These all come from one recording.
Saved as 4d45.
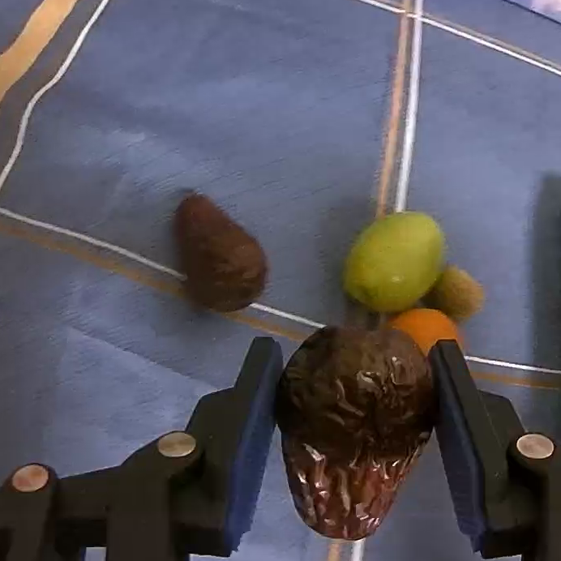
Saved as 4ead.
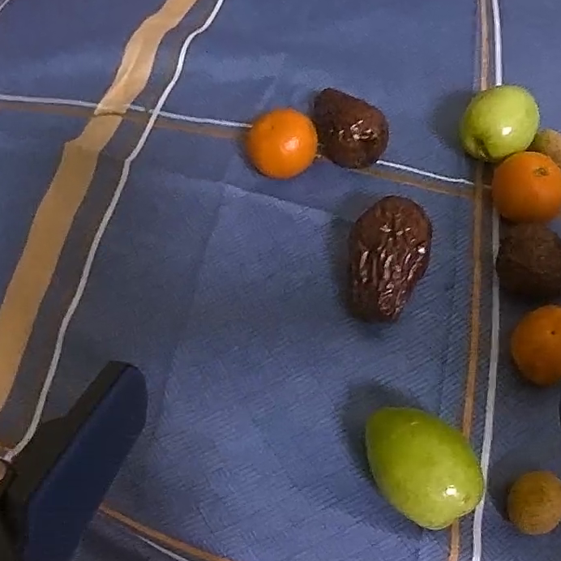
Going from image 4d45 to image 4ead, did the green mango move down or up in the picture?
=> Down
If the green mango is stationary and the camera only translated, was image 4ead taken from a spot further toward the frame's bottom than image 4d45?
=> No
